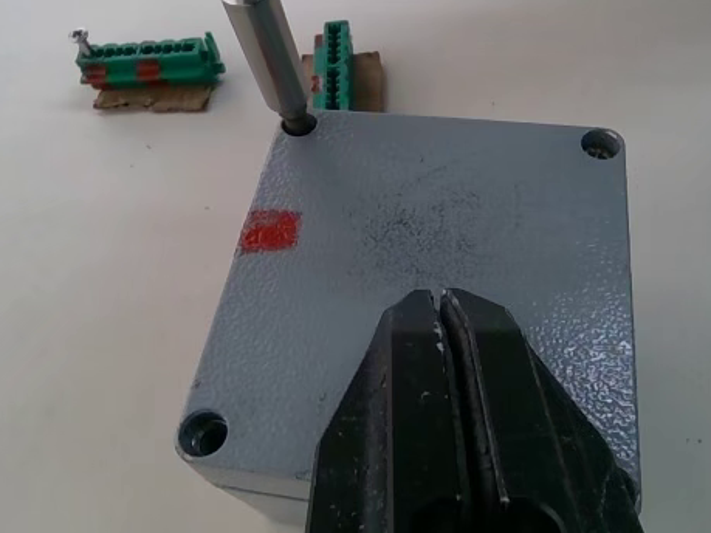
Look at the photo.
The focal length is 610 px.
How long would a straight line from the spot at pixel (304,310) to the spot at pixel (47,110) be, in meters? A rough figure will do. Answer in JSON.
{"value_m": 0.14}

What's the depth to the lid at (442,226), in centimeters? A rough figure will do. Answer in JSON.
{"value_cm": 11}

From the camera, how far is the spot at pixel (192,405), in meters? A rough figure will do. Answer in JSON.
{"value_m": 0.09}

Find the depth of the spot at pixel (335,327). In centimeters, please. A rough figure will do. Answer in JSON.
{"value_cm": 10}

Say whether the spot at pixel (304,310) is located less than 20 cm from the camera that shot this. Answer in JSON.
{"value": true}

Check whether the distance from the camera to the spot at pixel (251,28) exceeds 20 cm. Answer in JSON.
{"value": false}

